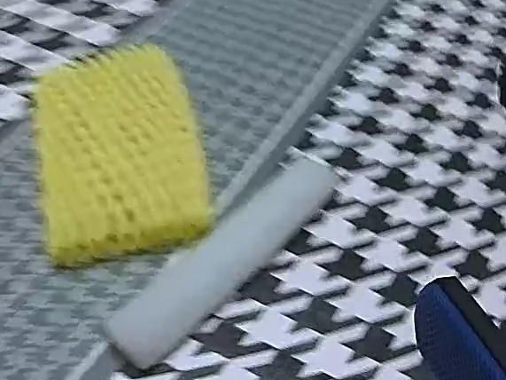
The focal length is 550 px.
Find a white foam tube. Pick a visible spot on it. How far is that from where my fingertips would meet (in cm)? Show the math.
Where the fingertips would meet: at (187, 266), depth ≈ 13.1 cm
White foam tube: at (201, 276), depth ≈ 18.6 cm
Ahead = object depth - fingertip depth = 18.6 - 13.1 = 5.5 cm
Right of the fingertips ≈ 0.5 cm
Down from the fingertips ≈ 1.8 cm
Total distance = √(ahead² + right² + down²) = √(5.5² + 0.5² + 1.8²) = 5.8 cm
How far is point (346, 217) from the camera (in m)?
0.211
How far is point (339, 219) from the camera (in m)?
0.210
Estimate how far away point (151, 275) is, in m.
0.198
